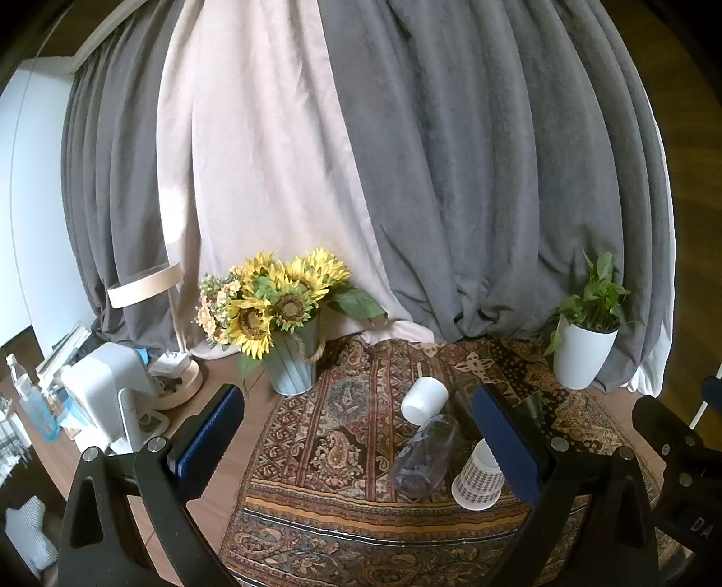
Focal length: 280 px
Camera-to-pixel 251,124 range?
around 453 mm
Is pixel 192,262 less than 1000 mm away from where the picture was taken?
yes
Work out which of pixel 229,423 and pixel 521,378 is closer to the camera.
pixel 229,423
